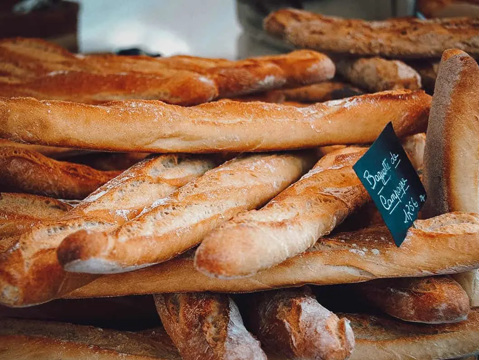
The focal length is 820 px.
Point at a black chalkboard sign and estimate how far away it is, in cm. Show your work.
Position in the image: (391, 182)
Endpoints: (380, 135), (404, 238)
Span in the image = √((404 - 380)² + (238 - 135)²) = 106 px
True span ≈ 10.8 cm
Depth = focal length · true span / span in the image = 820 · 10.8 / 106 = 83.5 cm
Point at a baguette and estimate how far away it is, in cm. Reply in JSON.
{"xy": [340, 258], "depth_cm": 83.4}
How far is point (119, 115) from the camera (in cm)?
90.6
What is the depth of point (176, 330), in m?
0.797
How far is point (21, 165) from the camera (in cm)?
95.7
